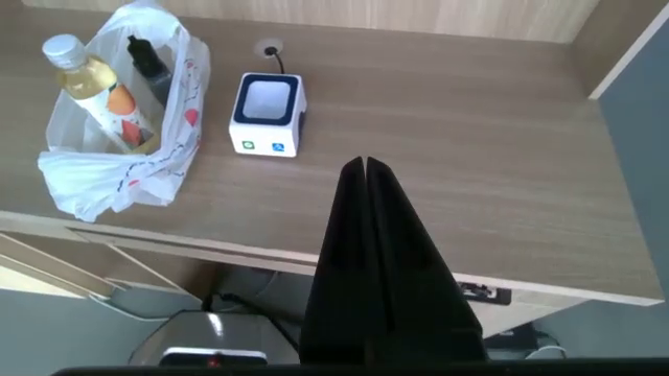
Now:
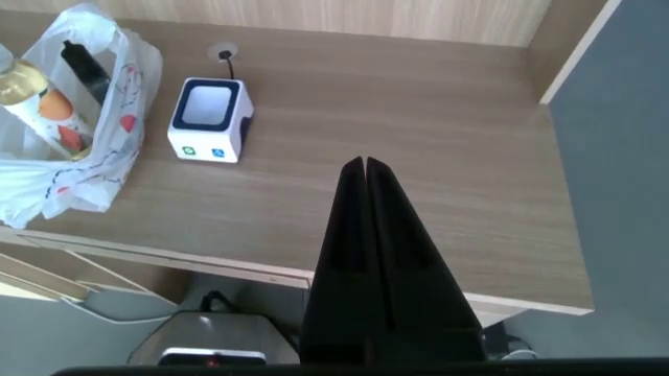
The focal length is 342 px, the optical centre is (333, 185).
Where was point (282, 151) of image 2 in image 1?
[339, 146]
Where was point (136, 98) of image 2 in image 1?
[197, 93]
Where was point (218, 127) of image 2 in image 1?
[280, 122]
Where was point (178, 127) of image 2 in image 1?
[239, 122]
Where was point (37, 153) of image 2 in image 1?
[95, 146]
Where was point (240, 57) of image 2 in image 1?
[288, 53]
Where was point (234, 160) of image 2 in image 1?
[293, 154]
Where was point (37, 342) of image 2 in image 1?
[68, 338]
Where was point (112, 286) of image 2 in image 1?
[140, 284]
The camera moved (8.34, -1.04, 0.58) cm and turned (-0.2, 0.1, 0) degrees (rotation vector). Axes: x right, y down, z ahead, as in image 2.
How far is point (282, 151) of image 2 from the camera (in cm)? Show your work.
In image 1: (339, 146)
Lens distortion: small
Without the rotation = (339, 146) rotated by (0.2, -0.1, 0) degrees = (338, 145)
Parallax in x = 338 - 282 = 56 px
Pixels from centre = 338 - 333 = 5 px
Depth = (focal length * move right - pixels from centre * move ahead) / parallax = (342 * 8.34 - 5 * 0.58) / 56 = (2852.28 - 2.9) / 56 = 2849.38 / 56 = 50.9 cm
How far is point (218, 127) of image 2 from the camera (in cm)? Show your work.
In image 1: (280, 122)
Lens distortion: small
Without the rotation = (280, 122) rotated by (0.2, -0.1, 0) degrees = (279, 121)
Parallax in x = 279 - 218 = 61 px
Pixels from centre = 279 - 333 = -54 px
Depth = (focal length * move right - pixels from centre * move ahead) / parallax = (342 * 8.34 - (-54) * 0.58) / 61 = (2852.28 - (-31.32)) / 61 = 2883.6 / 61 = 47.3 cm
